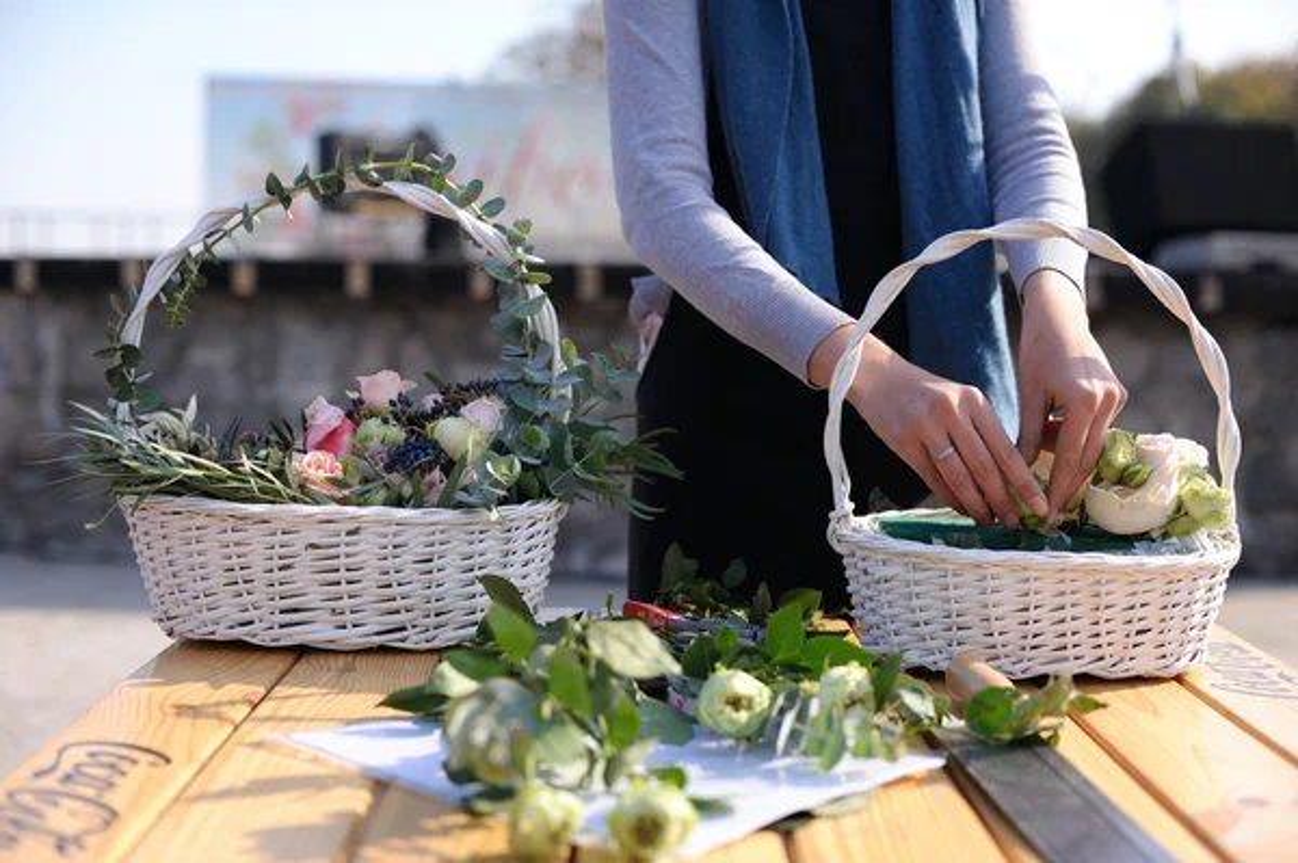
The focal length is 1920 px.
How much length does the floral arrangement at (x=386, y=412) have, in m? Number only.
0.41

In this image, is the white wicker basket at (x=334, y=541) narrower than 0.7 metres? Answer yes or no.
yes

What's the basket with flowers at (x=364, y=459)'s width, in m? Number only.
0.39

